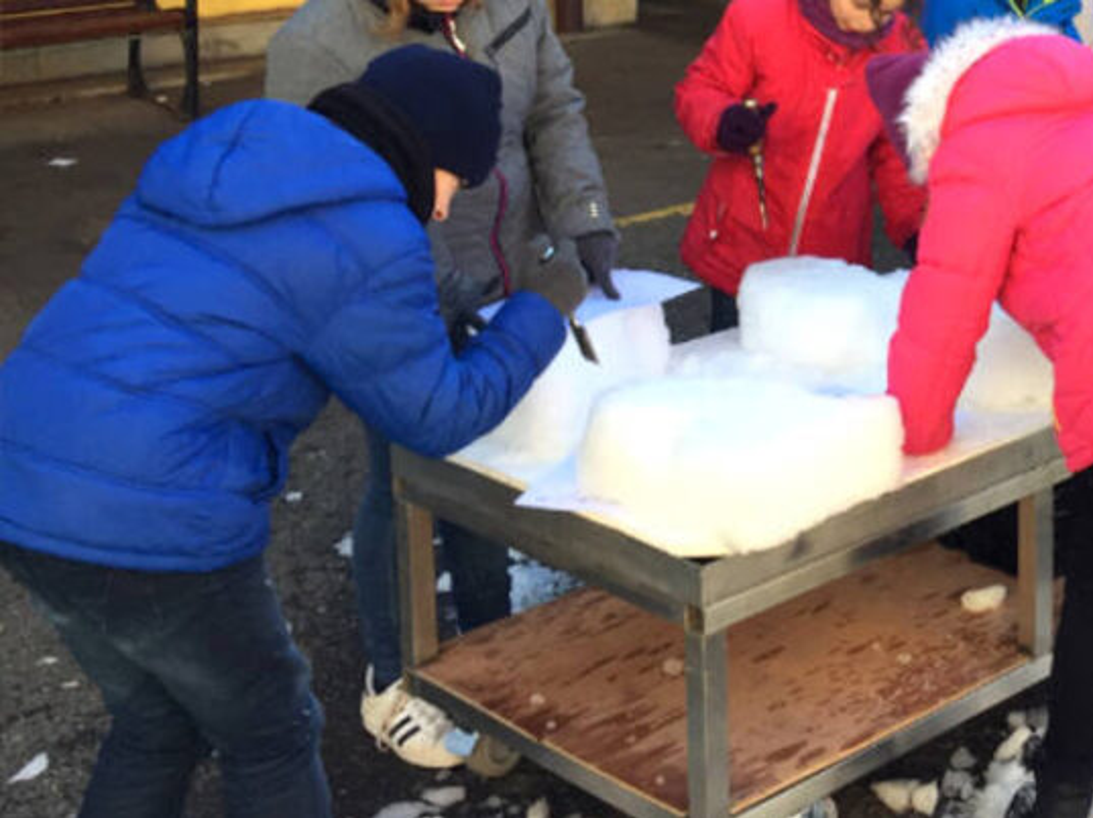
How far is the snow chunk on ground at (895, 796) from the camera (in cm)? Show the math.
Edges: (870, 787), (921, 787)
True size: about 10.2 cm
Apparent size = 921 - 870 = 51 px
Focal length: about 1950 px
Distance from the camera = focal length * true size / apparent size = 1950 * 10.2 / 51 = 390.0 cm
